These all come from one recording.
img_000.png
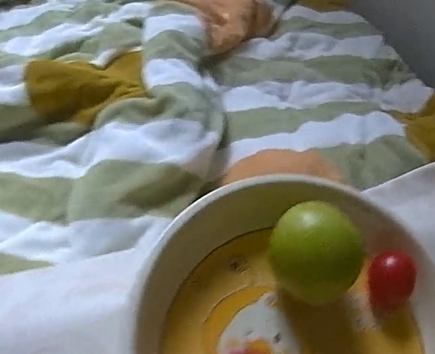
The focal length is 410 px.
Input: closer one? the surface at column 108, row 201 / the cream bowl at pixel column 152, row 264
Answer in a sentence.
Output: The cream bowl at pixel column 152, row 264 is nearer the lens.
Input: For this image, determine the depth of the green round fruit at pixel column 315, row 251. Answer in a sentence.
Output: The depth is 0.192 m.
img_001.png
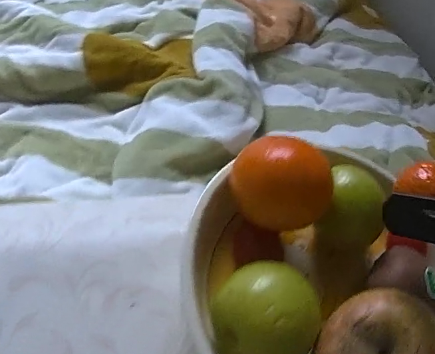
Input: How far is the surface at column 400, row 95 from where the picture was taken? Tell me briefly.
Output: Depth: 0.770 m.
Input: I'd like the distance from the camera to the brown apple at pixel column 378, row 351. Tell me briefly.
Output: 0.163 m from the camera.
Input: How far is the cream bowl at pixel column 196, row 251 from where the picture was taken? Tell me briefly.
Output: Roughly 0.205 m from the viewpoint.
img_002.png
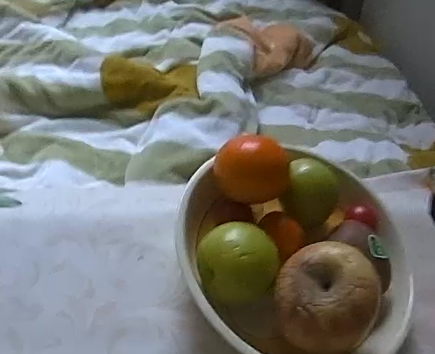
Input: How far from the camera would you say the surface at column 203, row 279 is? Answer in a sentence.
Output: That's 0.255 m.
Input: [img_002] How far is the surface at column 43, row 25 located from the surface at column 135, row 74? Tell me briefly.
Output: approx 0.261 m
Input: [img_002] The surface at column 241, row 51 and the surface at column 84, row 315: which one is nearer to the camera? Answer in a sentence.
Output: It's the surface at column 84, row 315.
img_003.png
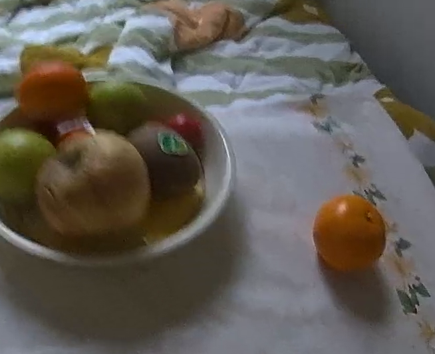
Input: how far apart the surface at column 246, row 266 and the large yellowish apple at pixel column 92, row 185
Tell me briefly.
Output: approx 0.126 m
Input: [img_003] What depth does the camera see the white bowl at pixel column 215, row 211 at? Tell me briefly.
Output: Approximately 0.274 m.
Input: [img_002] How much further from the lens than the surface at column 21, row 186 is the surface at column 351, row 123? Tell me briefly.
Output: About 0.287 m.
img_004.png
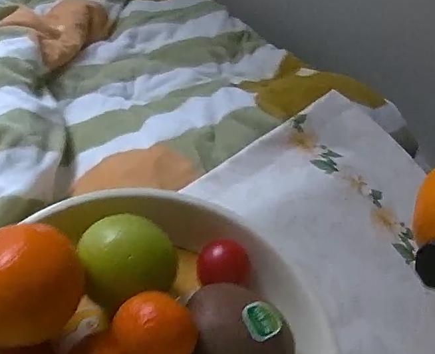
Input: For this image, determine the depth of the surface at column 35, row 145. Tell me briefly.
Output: Depth: 0.439 m.
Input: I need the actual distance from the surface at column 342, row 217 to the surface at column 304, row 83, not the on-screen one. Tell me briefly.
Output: Roughly 0.359 m in a straight line.
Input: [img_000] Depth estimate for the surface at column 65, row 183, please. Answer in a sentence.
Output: It's about 0.463 m away.
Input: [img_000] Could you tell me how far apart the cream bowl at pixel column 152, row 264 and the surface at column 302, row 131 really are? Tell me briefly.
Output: Estimated: 0.437 m.
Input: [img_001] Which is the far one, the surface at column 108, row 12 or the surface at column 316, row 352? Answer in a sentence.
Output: The farther one is the surface at column 108, row 12.
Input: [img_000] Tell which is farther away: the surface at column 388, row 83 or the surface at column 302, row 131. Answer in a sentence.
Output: The surface at column 388, row 83 is deeper.
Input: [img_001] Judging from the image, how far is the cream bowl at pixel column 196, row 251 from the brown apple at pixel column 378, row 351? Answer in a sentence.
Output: That's roughly 0.103 m.
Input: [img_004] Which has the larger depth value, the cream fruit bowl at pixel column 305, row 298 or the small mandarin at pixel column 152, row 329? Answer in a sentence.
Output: The cream fruit bowl, it's more distant.
